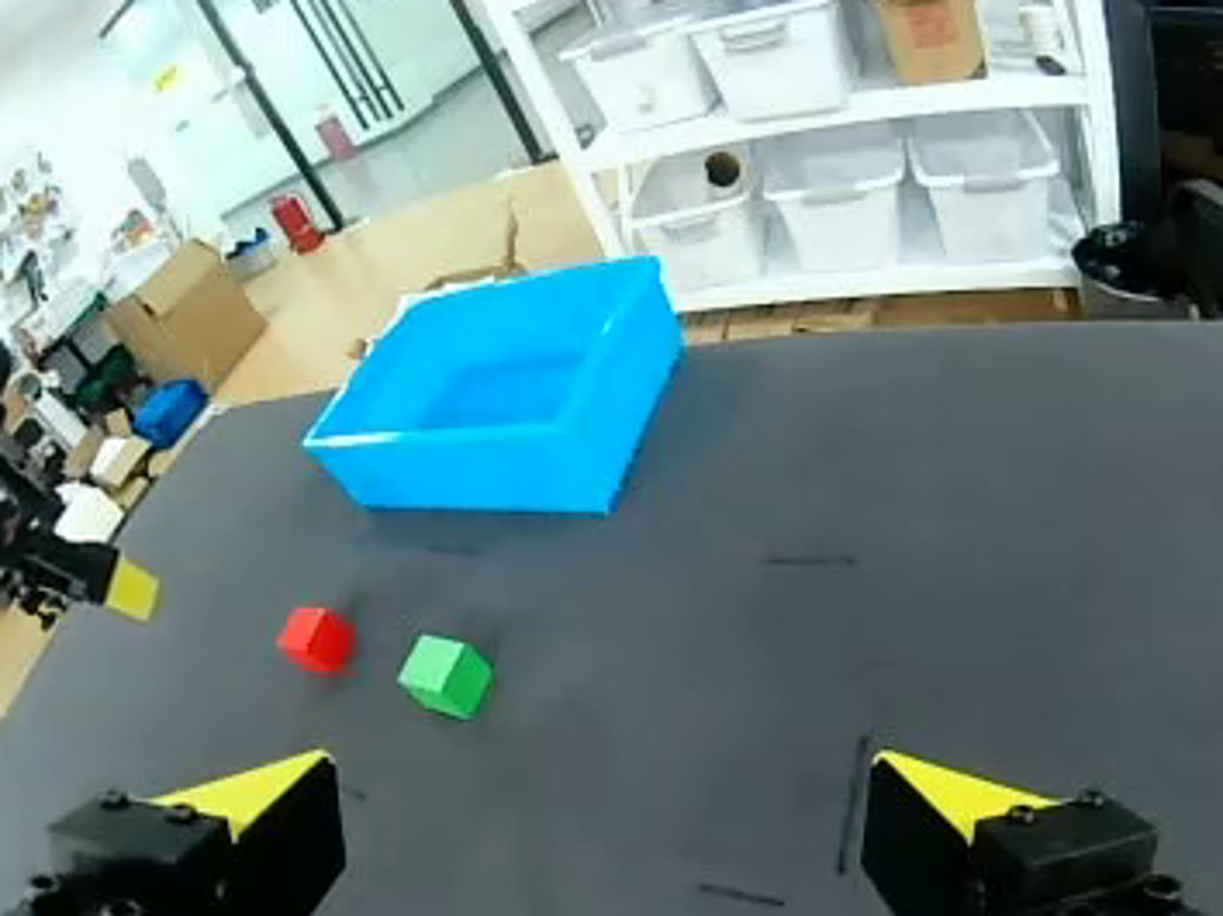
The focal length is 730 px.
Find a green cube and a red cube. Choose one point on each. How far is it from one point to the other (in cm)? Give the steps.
Green cube: pixel (447, 672), depth ≈ 34.2 cm
Red cube: pixel (316, 637), depth ≈ 40.4 cm
Difference across the image ≈ 9.9 cm
Depth difference = 40.4 - 34.2 = 6.2 cm
Distance = √(difference across the image² + depth difference²) = √(9.9² + 6.2²) = 11.7 cm
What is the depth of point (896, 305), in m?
1.542
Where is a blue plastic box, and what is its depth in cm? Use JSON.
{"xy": [509, 395], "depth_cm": 54.3}
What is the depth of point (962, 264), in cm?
136.2
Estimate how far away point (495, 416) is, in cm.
53.0
